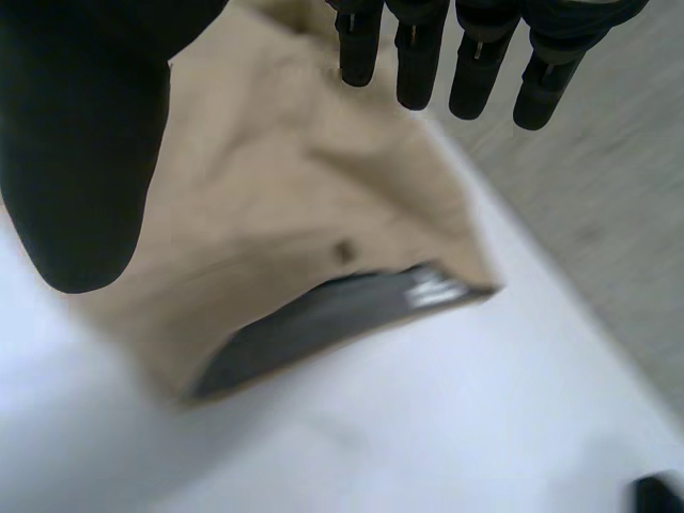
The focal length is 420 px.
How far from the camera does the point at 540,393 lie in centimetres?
38.5

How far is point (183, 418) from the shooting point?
197mm

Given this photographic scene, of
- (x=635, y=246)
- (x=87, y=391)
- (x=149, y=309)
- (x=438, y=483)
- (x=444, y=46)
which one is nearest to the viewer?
(x=87, y=391)

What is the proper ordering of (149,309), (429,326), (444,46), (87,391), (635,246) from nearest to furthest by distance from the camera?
(87,391)
(149,309)
(429,326)
(635,246)
(444,46)

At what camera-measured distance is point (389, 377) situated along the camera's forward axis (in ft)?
0.94

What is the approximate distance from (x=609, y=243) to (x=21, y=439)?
655mm

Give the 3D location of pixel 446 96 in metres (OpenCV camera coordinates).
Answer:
(0.180, -0.261, 0.701)

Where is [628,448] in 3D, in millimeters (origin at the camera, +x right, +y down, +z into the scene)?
(294, 198, 422)

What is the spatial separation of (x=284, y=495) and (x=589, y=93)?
61.6 centimetres

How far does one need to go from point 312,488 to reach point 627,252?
552 mm

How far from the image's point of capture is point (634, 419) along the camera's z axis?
47.2cm

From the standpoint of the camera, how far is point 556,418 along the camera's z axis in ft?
1.24

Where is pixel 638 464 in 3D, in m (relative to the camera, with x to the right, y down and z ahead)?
(0.298, 0.210, 0.414)

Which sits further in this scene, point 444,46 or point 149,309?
point 444,46

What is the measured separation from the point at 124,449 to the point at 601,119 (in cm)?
64.6

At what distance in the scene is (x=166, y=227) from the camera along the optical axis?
256 mm

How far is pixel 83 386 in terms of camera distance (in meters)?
0.18

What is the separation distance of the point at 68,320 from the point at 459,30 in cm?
69.3

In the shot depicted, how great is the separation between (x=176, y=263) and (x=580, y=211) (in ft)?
1.86

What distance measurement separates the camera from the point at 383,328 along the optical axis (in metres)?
0.31

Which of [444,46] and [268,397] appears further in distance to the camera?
[444,46]

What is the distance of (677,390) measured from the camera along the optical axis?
1.815 feet

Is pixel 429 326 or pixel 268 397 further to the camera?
pixel 429 326
